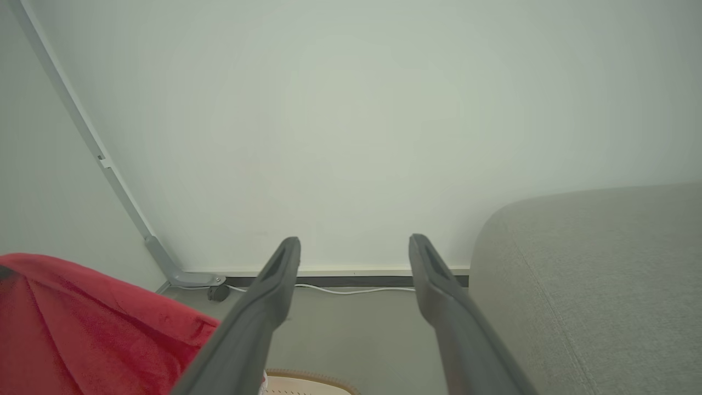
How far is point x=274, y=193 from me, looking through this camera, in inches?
28.8 in
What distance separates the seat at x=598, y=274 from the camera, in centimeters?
28.1 cm
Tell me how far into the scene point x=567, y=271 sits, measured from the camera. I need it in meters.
0.302 m
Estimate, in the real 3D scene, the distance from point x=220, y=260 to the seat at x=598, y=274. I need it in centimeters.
94.9 cm
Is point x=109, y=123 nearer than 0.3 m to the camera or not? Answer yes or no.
No
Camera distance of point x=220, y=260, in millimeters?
911 mm
